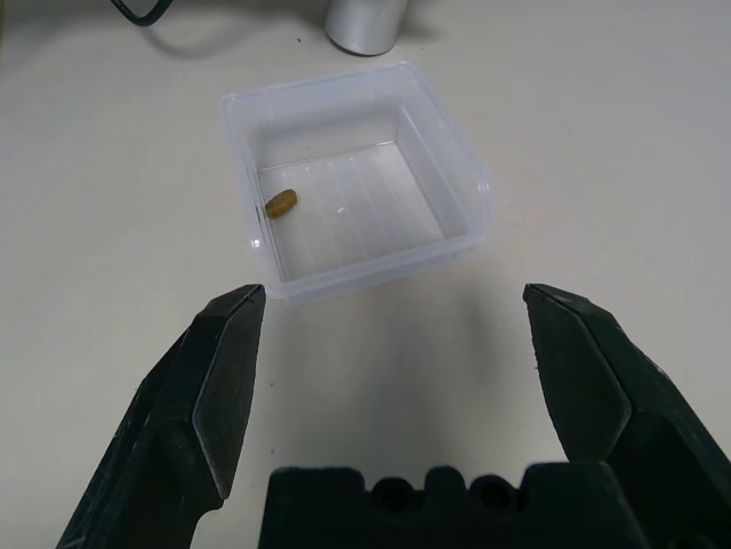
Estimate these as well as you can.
1. Going by depth from the camera, is point (x=257, y=453) the nearer one relative to point (x=213, y=68)?
Yes.
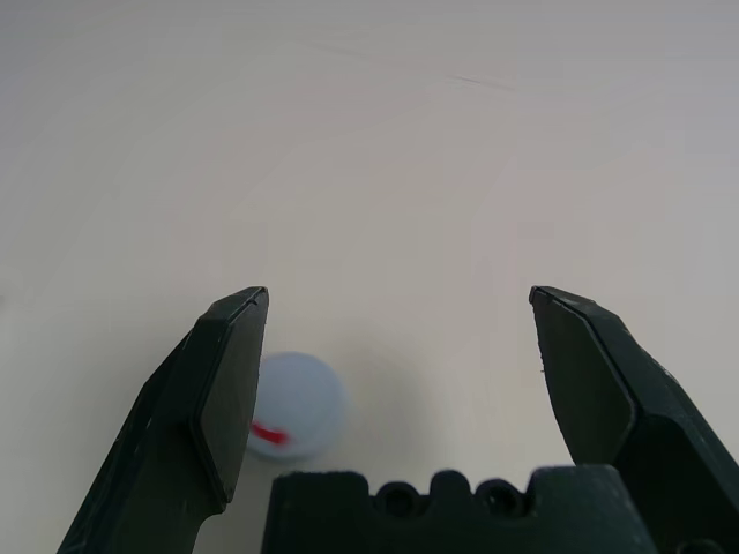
2. Going by depth from the camera, is point (x=545, y=111) the nearer one relative to point (x=499, y=181)?
No.
